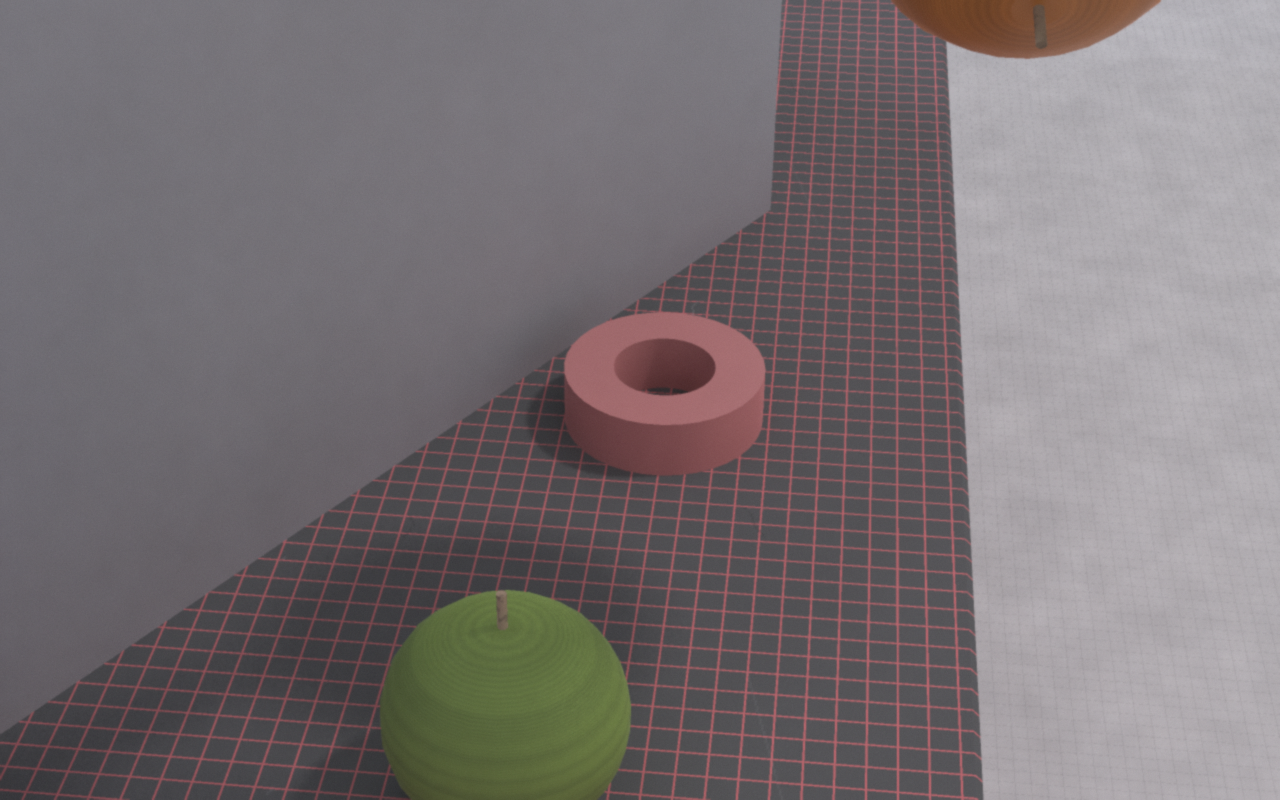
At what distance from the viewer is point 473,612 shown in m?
0.493

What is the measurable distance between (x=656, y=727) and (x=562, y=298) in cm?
18.2

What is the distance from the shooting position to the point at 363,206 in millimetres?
576

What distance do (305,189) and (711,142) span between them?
200 millimetres

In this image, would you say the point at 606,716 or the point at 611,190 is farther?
the point at 611,190

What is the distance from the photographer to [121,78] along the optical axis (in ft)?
1.600

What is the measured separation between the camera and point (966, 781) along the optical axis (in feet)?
1.723

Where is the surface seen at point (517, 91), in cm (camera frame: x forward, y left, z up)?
(61.4, 3.7, 9.2)

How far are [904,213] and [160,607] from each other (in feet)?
1.075

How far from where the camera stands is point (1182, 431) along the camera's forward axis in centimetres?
179.6

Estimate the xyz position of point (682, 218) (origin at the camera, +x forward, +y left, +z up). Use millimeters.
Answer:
(717, -15, 63)

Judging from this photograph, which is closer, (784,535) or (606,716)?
(606,716)

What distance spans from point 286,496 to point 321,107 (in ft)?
0.385

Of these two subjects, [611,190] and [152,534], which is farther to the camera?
[611,190]

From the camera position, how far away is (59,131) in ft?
1.570

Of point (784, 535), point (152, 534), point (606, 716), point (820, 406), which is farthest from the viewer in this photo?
point (820, 406)

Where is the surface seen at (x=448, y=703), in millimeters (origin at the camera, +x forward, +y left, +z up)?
(476, 44, -70)

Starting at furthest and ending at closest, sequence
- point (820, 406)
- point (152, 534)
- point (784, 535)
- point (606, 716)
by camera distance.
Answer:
point (820, 406) → point (784, 535) → point (152, 534) → point (606, 716)

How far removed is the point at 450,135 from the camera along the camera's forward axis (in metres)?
0.596

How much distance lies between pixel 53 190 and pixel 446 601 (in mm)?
166

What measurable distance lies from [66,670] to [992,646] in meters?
1.105

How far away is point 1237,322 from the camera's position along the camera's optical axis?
194.2 cm

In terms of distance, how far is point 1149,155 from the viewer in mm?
2213
